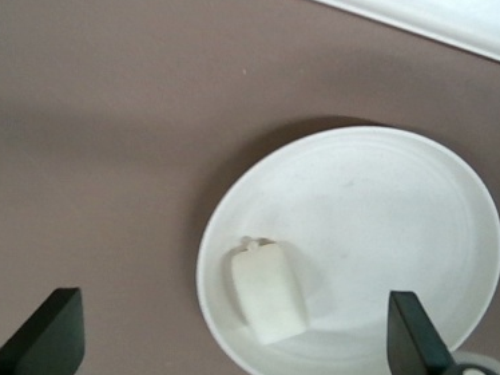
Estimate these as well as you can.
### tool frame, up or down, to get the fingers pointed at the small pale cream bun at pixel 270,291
down

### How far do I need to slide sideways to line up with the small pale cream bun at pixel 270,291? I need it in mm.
right 12 millimetres

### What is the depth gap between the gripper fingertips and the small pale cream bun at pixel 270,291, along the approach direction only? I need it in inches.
5.7 inches

